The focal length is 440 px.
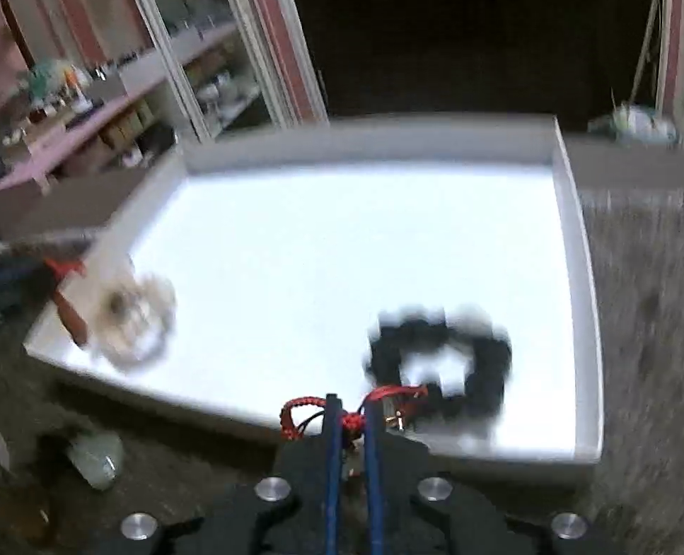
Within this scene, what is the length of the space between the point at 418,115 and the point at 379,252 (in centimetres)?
169.6

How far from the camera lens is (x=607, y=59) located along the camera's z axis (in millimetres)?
1315

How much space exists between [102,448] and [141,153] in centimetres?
161.8

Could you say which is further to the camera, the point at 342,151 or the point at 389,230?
the point at 342,151

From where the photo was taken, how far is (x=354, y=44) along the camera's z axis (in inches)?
63.57

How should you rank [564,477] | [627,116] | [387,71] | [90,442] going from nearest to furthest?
1. [564,477]
2. [90,442]
3. [627,116]
4. [387,71]

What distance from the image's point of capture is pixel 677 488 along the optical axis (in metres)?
0.128

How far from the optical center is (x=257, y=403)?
8.32 inches

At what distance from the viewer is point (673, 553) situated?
0.110 m

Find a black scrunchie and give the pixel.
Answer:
[441,356]

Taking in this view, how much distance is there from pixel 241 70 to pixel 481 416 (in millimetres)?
2338

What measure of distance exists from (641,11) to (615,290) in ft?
5.473

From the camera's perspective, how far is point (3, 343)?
304mm

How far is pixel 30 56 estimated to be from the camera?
155.7 cm

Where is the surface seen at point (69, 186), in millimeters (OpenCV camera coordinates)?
(-387, -132, 523)

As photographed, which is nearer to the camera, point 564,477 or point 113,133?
point 564,477

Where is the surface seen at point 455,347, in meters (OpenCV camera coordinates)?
(0.055, 0.034, 0.203)

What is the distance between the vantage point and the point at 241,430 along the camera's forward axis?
7.45 inches
